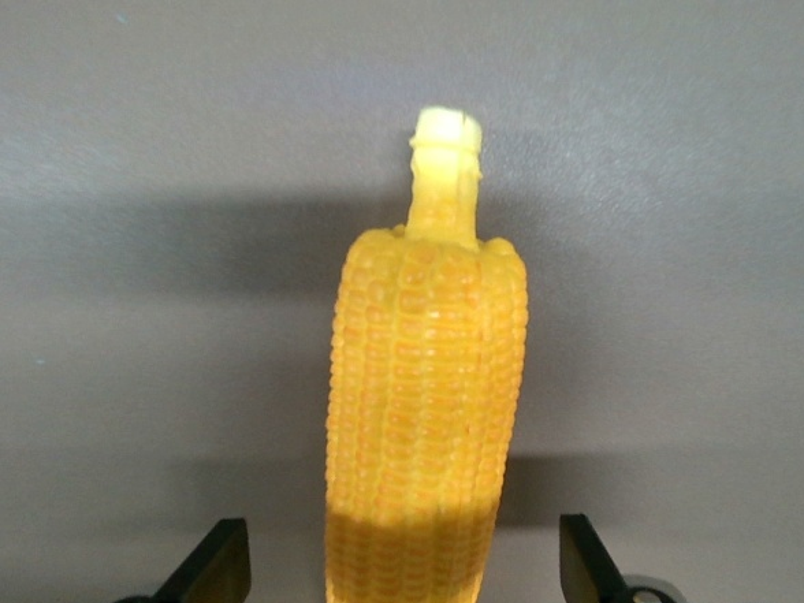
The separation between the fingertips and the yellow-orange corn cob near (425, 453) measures 2 in.
